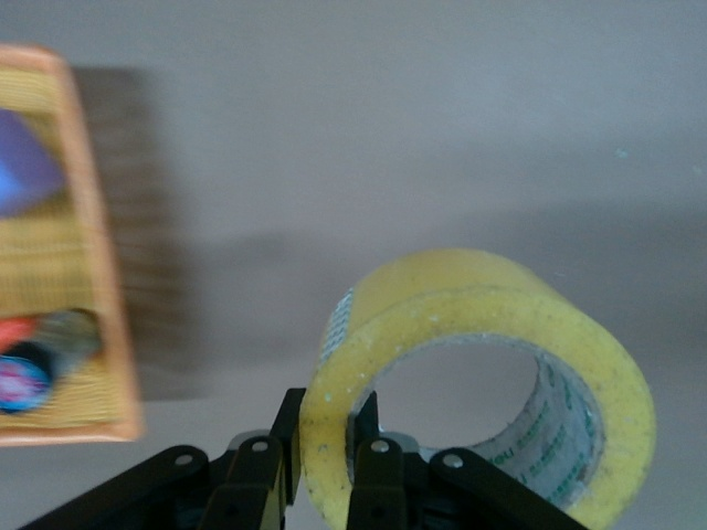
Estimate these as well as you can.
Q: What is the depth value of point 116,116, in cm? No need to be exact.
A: 33 centimetres
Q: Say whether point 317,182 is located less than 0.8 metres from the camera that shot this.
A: yes
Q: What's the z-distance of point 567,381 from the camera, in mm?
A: 142 millimetres
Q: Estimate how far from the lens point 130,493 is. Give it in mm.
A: 96 millimetres
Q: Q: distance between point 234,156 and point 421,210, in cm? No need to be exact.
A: 16 centimetres
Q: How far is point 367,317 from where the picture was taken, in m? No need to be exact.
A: 0.13 metres
